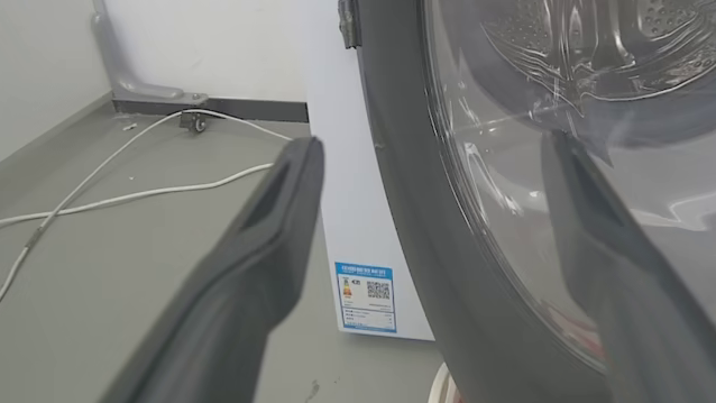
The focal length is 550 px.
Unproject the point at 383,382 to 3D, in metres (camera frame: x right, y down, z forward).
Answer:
(0.032, 0.215, 0.709)

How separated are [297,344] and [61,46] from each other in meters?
0.823

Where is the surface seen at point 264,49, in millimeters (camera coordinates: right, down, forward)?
(-204, -327, 1205)

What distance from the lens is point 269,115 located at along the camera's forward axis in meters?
1.300

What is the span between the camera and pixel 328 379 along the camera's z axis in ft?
2.387

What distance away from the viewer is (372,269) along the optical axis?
2.182ft

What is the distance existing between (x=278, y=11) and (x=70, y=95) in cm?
46.9

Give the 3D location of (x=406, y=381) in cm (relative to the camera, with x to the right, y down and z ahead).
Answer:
(6.0, 21.4, 70.2)

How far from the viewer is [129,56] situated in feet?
4.273

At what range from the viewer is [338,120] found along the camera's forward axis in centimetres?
55.3

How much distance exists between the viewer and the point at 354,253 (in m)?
0.657

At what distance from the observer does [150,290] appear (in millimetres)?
905

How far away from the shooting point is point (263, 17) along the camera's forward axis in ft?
3.793

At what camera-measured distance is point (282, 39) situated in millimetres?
1172

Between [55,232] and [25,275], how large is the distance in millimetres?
103
